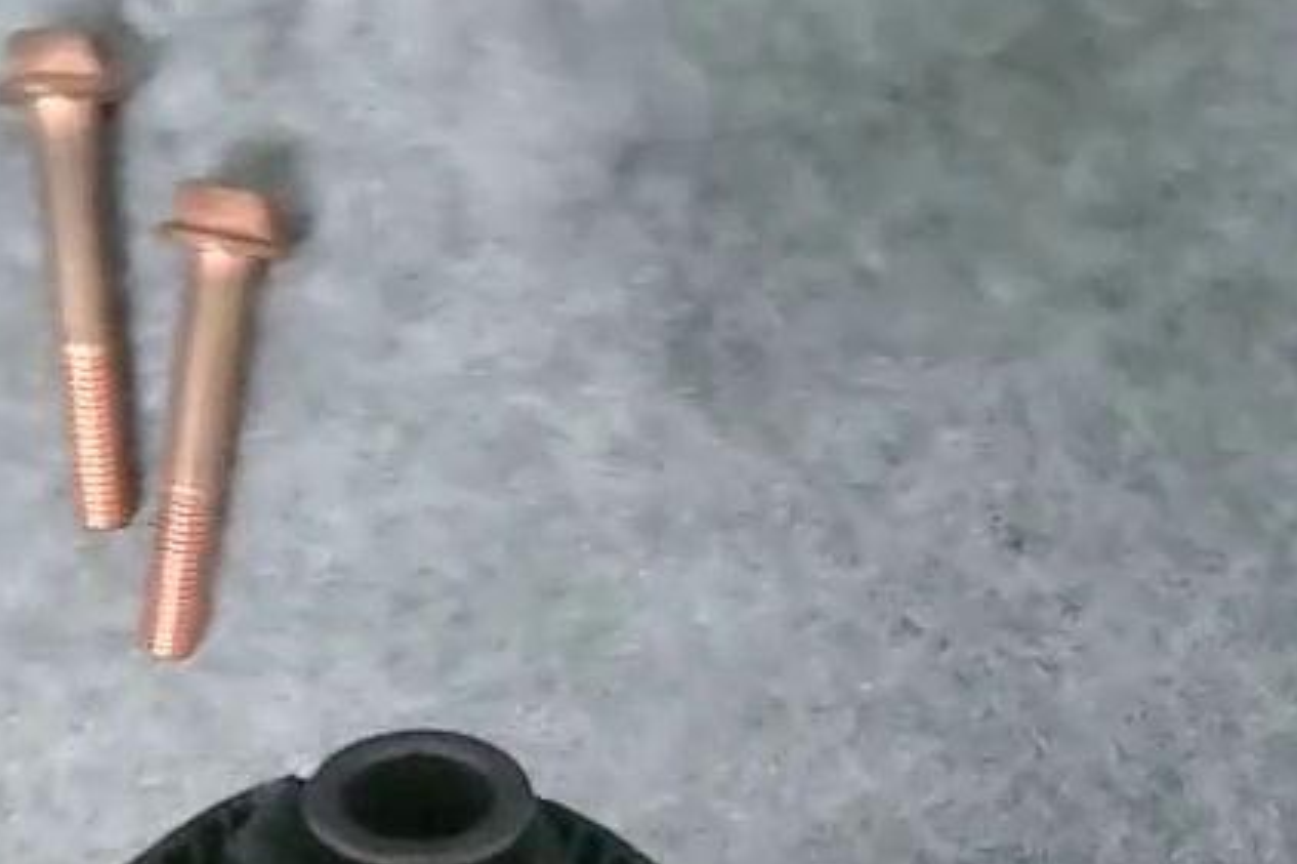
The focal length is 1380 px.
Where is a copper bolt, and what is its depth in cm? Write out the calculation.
Position in the image: (59, 78)
Endpoints: (54, 28), (77, 513)
Apparent span = √((77 - 54)² + (513 - 28)²) = 486 px
Physical span ≈ 7.4 cm
Distance from the camera = focal length × physical span / apparent span = 1380 × 7.4 / 486 = 21.0 cm
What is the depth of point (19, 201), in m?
0.223
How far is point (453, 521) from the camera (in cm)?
22.3
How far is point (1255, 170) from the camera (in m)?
0.200
